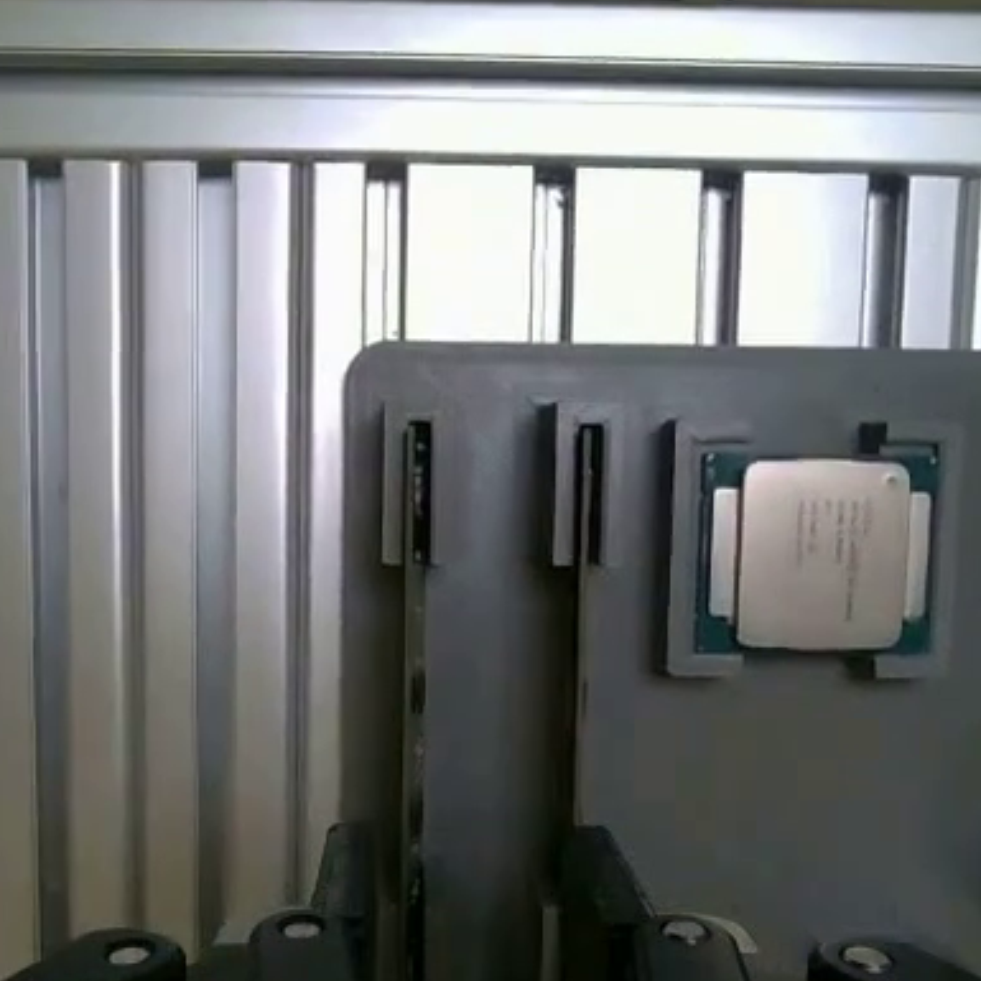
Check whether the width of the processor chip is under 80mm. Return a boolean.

true

